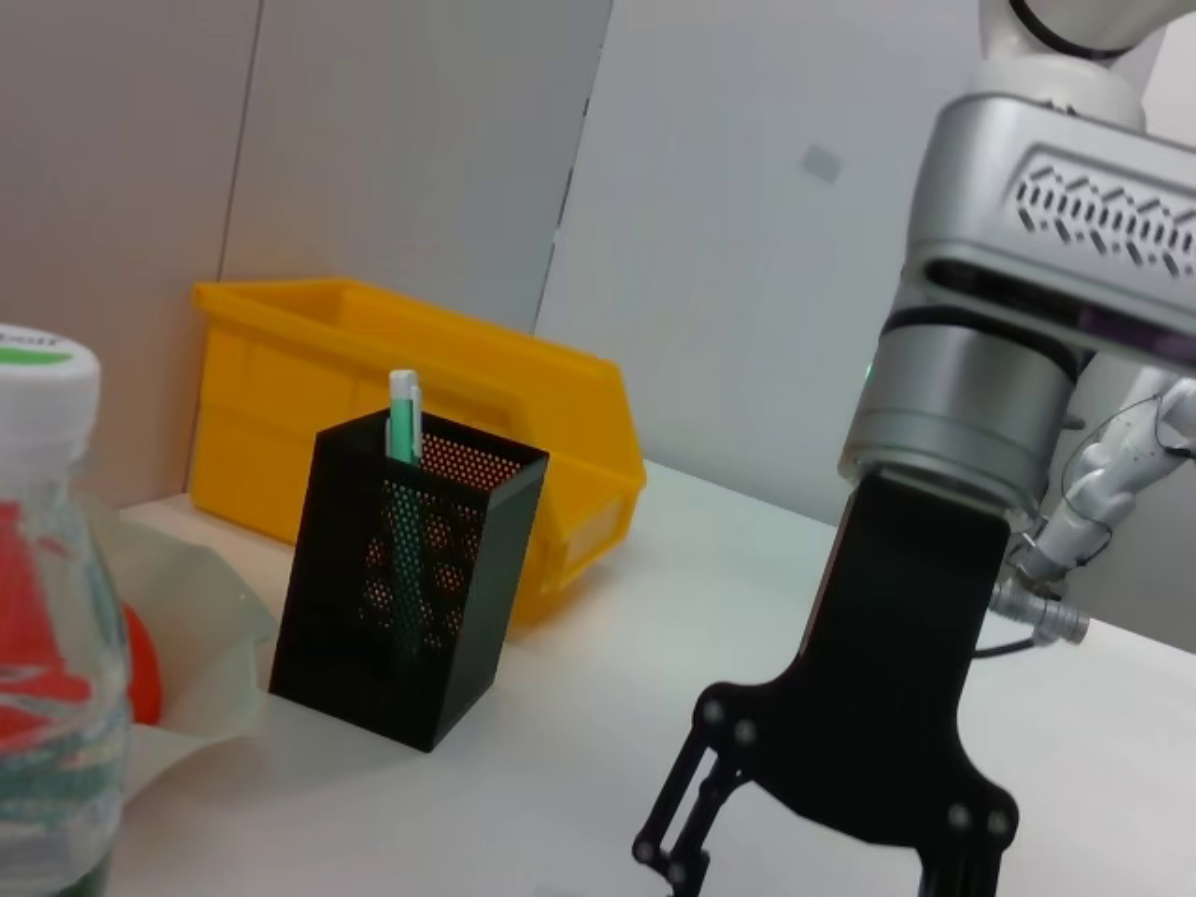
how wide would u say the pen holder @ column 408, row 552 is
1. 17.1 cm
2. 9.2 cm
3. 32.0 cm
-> 2
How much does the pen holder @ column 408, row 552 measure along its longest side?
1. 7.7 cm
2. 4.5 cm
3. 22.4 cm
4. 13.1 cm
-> 4
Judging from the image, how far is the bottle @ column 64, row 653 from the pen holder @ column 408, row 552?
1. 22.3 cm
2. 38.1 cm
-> 1
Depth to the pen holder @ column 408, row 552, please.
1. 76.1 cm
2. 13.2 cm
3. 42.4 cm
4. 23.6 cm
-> 3
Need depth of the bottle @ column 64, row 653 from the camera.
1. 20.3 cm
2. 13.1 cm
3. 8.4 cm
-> 1
